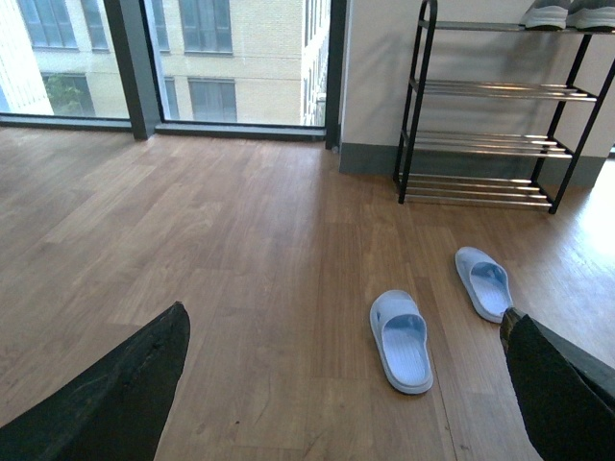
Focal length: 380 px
**Give me the depth of the spot at x=339, y=170.**
147.1 cm

**Determine the distance from the spot at x=98, y=223 to the spot at x=454, y=365.**
104.0 cm

**What's the depth to the spot at x=98, y=223?**
114.8 cm

**Depth-wise, the spot at x=85, y=285 or the spot at x=270, y=189: which comes first?**
The spot at x=85, y=285

**What's the z-distance of the spot at x=189, y=220 from the camera?**
116.1 cm

**Along the viewing direction, how far away is the spot at x=511, y=247?**
104.7 cm

